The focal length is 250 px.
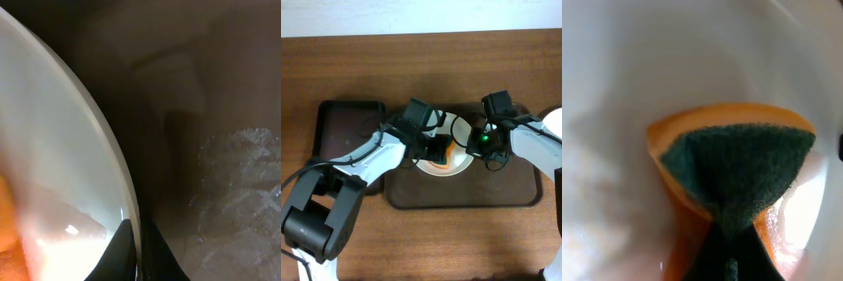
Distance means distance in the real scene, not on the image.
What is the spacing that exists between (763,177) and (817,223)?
0.246ft

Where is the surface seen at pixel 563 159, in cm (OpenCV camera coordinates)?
(-4.7, 0.7, 9.3)

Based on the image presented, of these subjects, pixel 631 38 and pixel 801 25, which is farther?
pixel 801 25

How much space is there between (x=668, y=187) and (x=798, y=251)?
84 mm

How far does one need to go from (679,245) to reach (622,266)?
23 mm

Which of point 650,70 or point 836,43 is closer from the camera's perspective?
point 650,70

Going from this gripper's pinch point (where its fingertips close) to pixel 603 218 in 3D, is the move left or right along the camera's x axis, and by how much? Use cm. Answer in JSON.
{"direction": "left", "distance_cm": 4.8}

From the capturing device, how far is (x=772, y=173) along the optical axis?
0.281ft

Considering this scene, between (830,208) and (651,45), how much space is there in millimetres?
125

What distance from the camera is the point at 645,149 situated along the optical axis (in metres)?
0.101

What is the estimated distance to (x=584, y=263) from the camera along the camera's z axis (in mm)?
98

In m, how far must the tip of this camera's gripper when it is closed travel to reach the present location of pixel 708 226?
0.009

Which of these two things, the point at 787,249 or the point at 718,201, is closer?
the point at 718,201

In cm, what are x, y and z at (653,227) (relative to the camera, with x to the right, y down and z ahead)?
(-1.9, 3.5, 10.5)

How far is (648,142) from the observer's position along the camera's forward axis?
10.0 cm

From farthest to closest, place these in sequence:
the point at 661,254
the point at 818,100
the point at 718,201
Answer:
the point at 818,100, the point at 661,254, the point at 718,201

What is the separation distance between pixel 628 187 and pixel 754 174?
49 millimetres

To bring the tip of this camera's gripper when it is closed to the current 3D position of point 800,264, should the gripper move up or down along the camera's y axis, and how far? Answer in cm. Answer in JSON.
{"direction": "down", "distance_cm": 3.4}

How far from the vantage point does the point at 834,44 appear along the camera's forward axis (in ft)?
0.429

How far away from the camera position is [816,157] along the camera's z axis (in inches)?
5.16

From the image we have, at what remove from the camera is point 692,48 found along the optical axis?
0.342ft

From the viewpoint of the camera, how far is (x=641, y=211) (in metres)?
0.104

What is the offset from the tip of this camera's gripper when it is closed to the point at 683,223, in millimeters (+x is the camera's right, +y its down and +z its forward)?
(-19, 0, 10)

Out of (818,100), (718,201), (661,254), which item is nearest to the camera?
(718,201)

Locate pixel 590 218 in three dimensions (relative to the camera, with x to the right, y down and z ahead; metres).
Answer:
(-0.040, 0.028, 0.098)

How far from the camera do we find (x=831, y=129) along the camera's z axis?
132 millimetres

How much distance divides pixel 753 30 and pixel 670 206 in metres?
0.085
